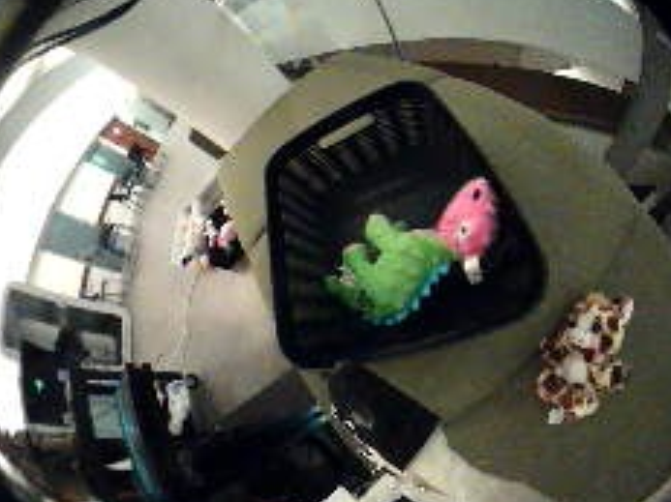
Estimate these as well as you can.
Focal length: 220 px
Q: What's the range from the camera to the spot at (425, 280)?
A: The spot at (425, 280) sits about 25.4 cm away.
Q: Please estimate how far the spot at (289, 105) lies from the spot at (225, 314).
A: It comes to 122.4 cm.
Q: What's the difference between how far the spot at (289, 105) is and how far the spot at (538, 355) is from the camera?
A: Approximately 55.1 cm.
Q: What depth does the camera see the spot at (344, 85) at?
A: Its depth is about 63.8 cm.
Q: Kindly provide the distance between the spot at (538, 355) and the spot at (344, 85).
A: 85.6 cm or so.
